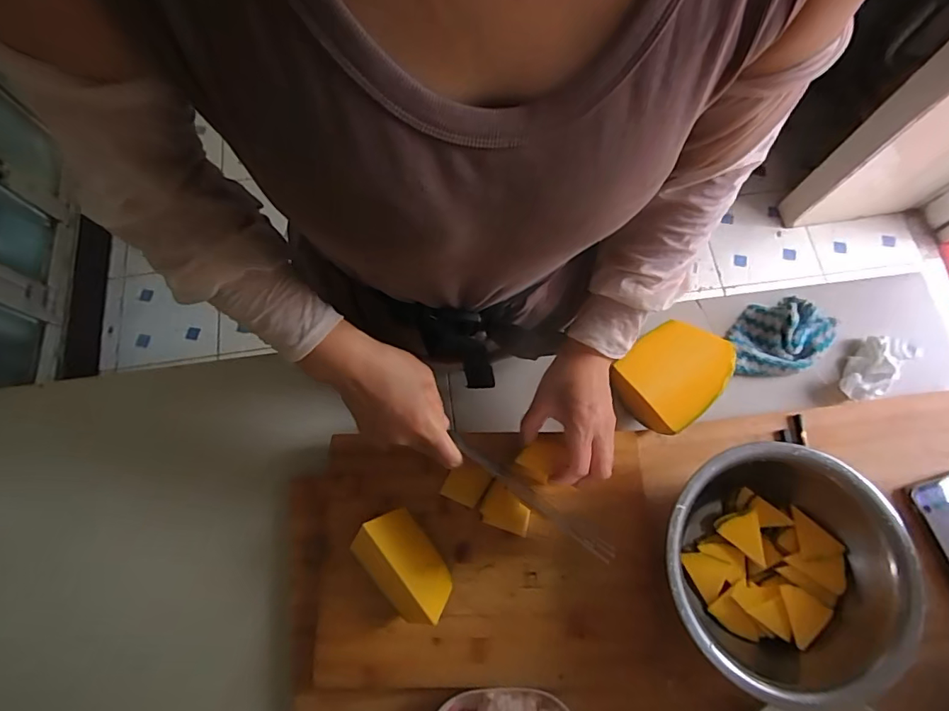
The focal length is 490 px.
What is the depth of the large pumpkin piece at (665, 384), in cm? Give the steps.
Edges: (720, 336), (636, 420)
Real span ≈ 13.1 cm
Apparent span = √((720 - 636)² + (420 - 336)²) = 119 px
Depth = focal length · real span / apparent span = 490 · 13.1 / 119 = 53.9 cm
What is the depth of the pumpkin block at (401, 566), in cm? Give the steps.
Edges: (364, 522), (439, 620)
Real span ≈ 11.5 cm
Apparent span = √((439 - 364)² + (620 - 522)²) = 123 px
Depth = focal length · real span / apparent span = 490 · 11.5 / 123 = 45.8 cm
